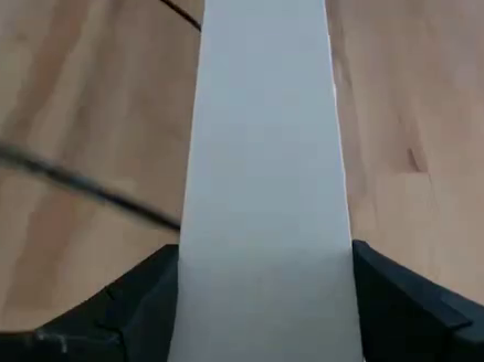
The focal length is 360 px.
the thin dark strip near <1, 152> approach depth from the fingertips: 14.9 cm
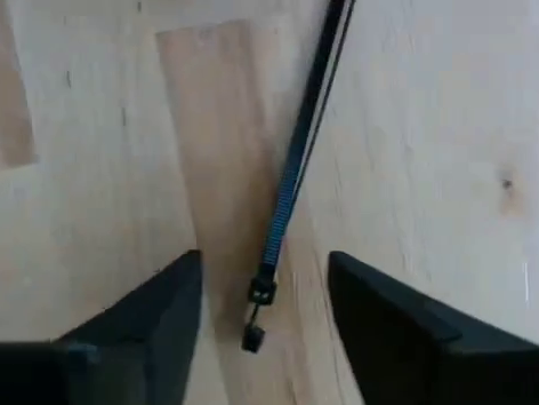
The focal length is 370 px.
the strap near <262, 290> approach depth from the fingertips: 0.7 cm
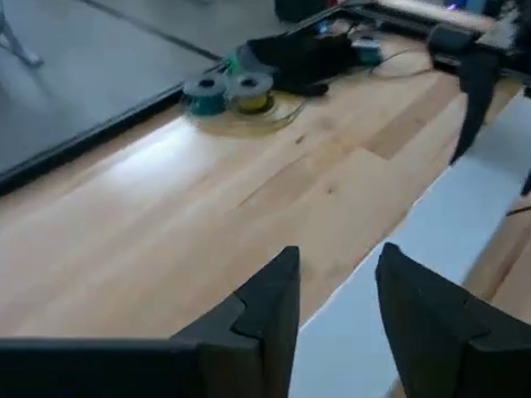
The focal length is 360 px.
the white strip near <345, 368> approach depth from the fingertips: 3.6 cm
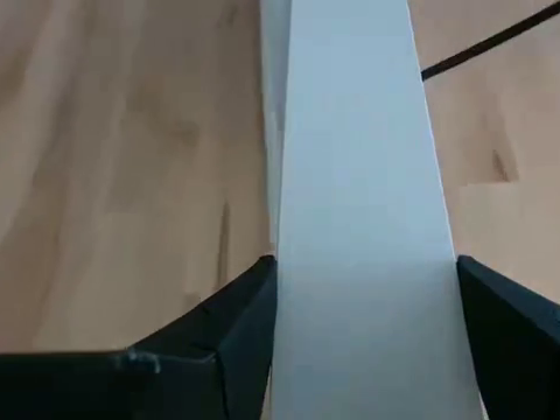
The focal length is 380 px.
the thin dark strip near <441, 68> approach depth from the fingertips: 15.3 cm
